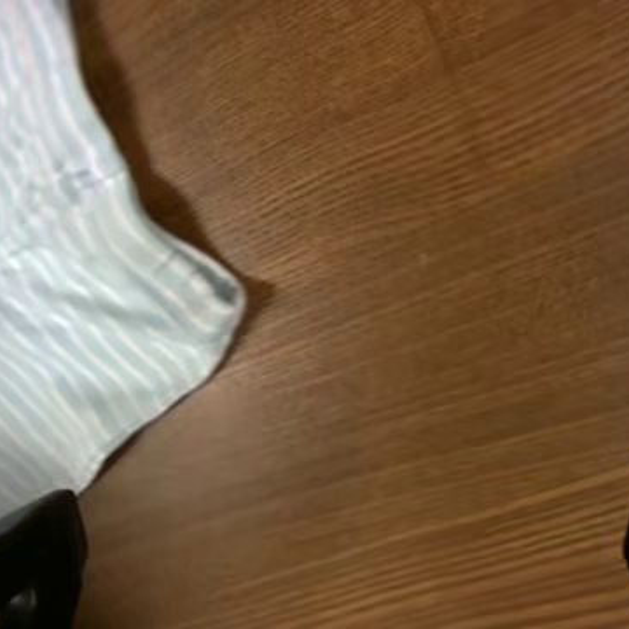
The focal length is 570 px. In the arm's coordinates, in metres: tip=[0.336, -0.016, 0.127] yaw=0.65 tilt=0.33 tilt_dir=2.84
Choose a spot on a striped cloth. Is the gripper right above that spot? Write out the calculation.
Striped cloth: pixel (62, 311)
Going straight down, the gripper lands at: (436, 345)
Gap right in the picture ≈ -0.175 m
Gap up in the picture ≈ 0.008 m
Picture right, in the arm's axes = (cos(yaw), sin(yaw)) = (cos(0.65), sin(0.65)) = (0.796, 0.605)
Picture up, in the arm's axes = (-sin(yaw), cos(yaw)) = (-0.605, 0.796)
Move = gap right × picture right + gap up × picture up = -0.175 × (0.796, 0.605) + 0.008 × (-0.605, 0.796) = (-0.144, -0.100) m
Target = tip + move = (0.336, -0.016) + (-0.144, -0.100) = (0.192, -0.116) m
Length of the move = √((-0.144)² + (-0.100)²) = 0.175 m
Lined up (within 0.02 m)? 0.175 ≥ 0.02, so no
